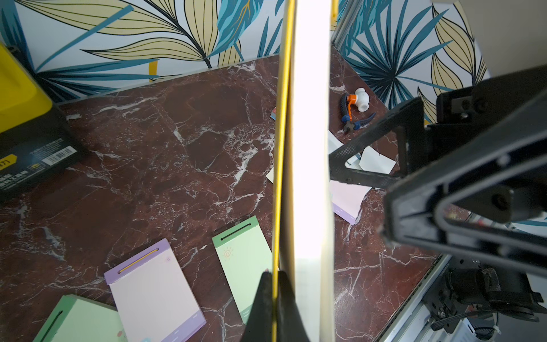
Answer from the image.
what depth is the surface at (381, 71) at
(a) 33.3 centimeters
(b) 70.2 centimeters
(c) 15.8 centimeters
(b)
Estimate depth: the surface at (129, 324).
(a) 18.9 centimeters
(b) 27.3 centimeters
(b)
Determine the additional camera distance of the surface at (424, 26) over the surface at (193, 181).
(a) 32.2 centimeters
(b) 14.9 centimeters
(c) 21.9 centimeters
(d) 47.4 centimeters
(b)
